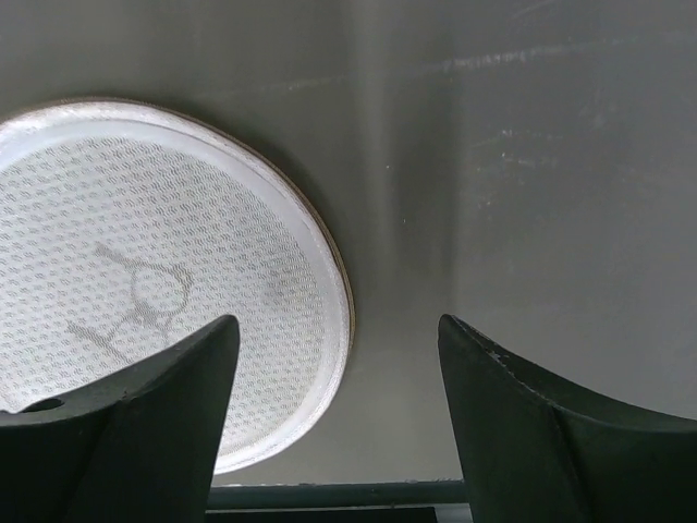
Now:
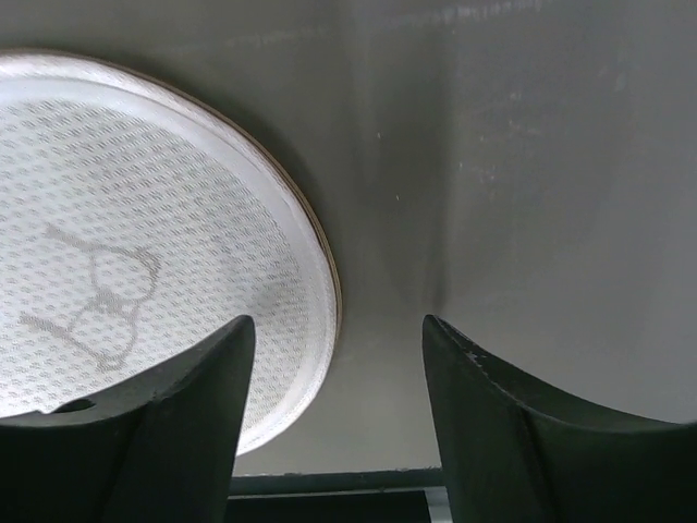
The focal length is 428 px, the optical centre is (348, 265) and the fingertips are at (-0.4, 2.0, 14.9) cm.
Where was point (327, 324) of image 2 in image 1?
[341, 335]
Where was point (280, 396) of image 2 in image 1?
[297, 404]
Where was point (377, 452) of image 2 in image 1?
[388, 464]
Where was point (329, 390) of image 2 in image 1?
[344, 399]
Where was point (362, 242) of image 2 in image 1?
[373, 260]
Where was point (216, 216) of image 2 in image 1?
[244, 236]
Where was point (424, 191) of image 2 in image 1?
[428, 215]
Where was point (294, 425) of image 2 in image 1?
[310, 433]
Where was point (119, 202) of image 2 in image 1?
[161, 224]
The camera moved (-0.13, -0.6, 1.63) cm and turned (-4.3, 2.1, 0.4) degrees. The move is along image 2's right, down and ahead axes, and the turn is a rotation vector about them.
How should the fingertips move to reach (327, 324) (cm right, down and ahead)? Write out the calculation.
Same point in image 1: (341, 335)
Lens distortion: small
With the camera's turn undone = (341, 335) rotated by (4.3, -2.1, -0.4) degrees = (326, 303)
Parallax in y = 303 - 324 = -21 px
Pixels from centre = 303 - 265 = 38 px
Depth = (focal length · move down - pixels from centre · move ahead) / parallax = (428 · (-0.6) - 38 · 1.63) / (-21) = (-256.8 - 61.94) / (-21) = -318.74 / (-21) = 15.2 cm
Right of the camera = (x - centre x) · depth / focal length = (327 - 348) · 15.2 / 428 = -0.7 cm
Down from the camera = (y - centre y) · depth / focal length = (324 - 265) · 15.2 / 428 = 2.1 cm
Offset = (right, down, depth) - fingertips = (-0.7, 2.1, 15.2) - (-0.4, 2.0, 14.9) = (-0.3, 0.1, 0.3) cm
Would the fingertips close on that exact spot? yes
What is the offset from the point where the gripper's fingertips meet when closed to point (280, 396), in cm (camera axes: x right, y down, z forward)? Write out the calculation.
Same point in image 1: (297, 404)
Lens distortion: small
With the camera's turn undone = (297, 404) rotated by (4.3, -2.1, -0.4) degrees = (283, 370)
Parallax in y = 370 - 396 = -26 px
Pixels from centre = 370 - 265 = 105 px
Depth = (focal length · move down - pixels from centre · move ahead) / parallax = (428 · (-0.6) - 105 · 1.63) / (-26) = (-256.8 - 171.15) / (-26) = -427.95 / (-26) = 16.5 cm
Right of the camera = (x - centre x) · depth / focal length = (280 - 348) · 16.5 / 428 = -2.6 cm
Down from the camera = (y - centre y) · depth / focal length = (396 - 265) · 16.5 / 428 = 5.1 cm
Offset = (right, down, depth) - fingertips = (-2.6, 5.1, 16.5) - (-0.4, 2.0, 14.9) = (-2.2, 3.1, 1.6) cm
Would the fingertips close on that exact spot? no
